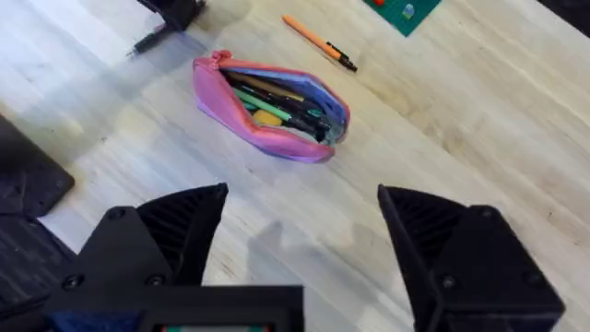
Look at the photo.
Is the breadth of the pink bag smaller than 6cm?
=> No.
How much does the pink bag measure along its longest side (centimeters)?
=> Around 21.6cm.
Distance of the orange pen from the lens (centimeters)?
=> Around 52.4cm.
